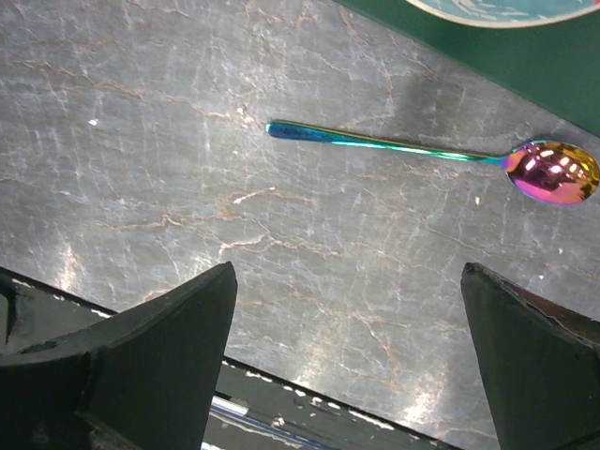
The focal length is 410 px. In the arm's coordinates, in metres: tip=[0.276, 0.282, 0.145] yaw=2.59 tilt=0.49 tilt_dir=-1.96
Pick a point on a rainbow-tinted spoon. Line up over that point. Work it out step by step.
Rainbow-tinted spoon: at (551, 168)
Spot straight below the gripper: (367, 171)
Offset right in the picture: about 0.112 m
Offset up in the picture: about 0.011 m
Picture right, in the arm's axes = (cos(yaw), sin(yaw)) = (cos(2.59), sin(2.59)) = (-0.852, 0.524)
Picture up, in the arm's axes = (-sin(yaw), cos(yaw)) = (-0.524, -0.852)
Move = offset right * picture right + offset up * picture up = 0.112 * (-0.852, 0.524) + 0.011 * (-0.524, -0.852) = (-0.101, 0.049) m
Target = tip + move = (0.276, 0.282) + (-0.101, 0.049) = (0.175, 0.331) m
Distance to move = sqrt((-0.101)^2 + 0.049^2) = 0.112 m
Already lined up (within 0.02 m)? 0.112 >= 0.02, so no
